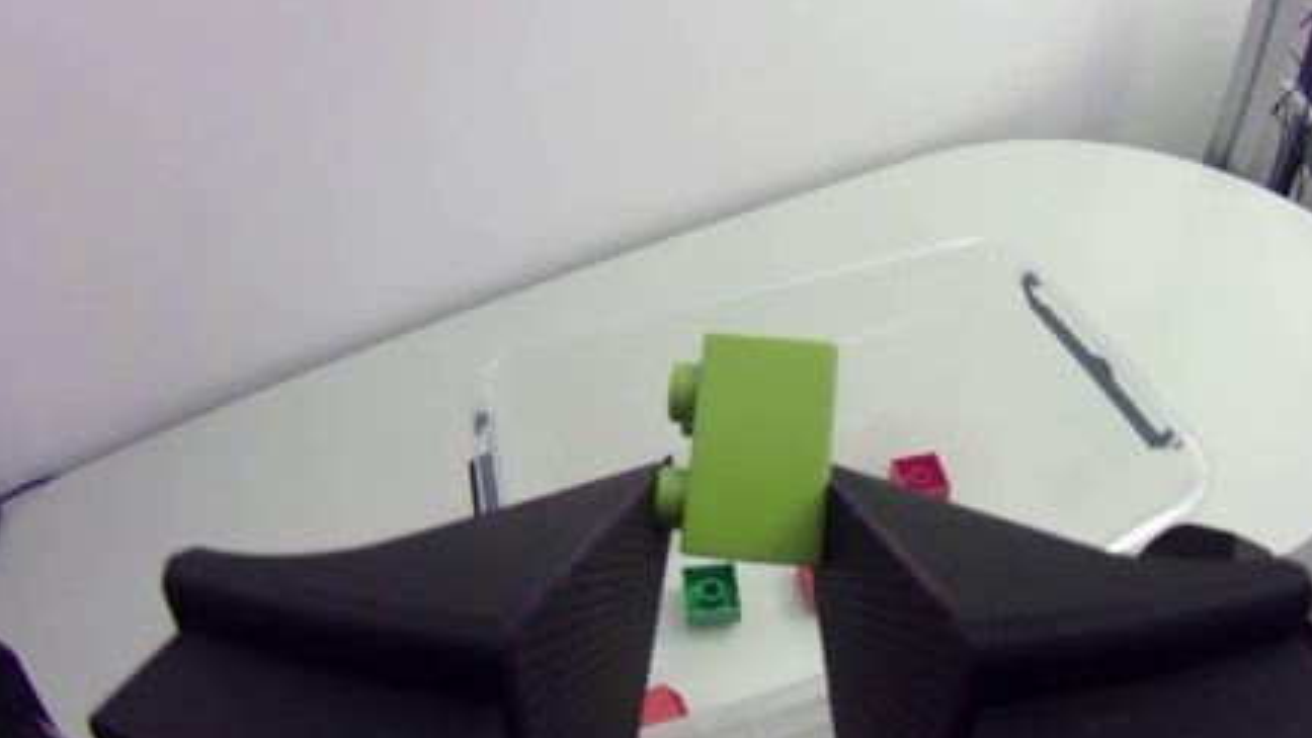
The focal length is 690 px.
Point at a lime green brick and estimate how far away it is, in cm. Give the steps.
Pixel: (763, 441)
Opposite edges: (735, 563), (756, 336)
Size in the image = √((756 − 735)² + (563 − 336)²) = 228 px
Actual size ≈ 3.2 cm
Depth = focal length × actual size ÷ size in the image = 690 × 3.2 ÷ 228 = 9.7 cm
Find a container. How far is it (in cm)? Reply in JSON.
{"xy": [1103, 378], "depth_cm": 29.7}
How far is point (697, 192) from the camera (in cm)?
65.5
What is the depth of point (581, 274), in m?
0.612
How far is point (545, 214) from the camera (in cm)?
58.3
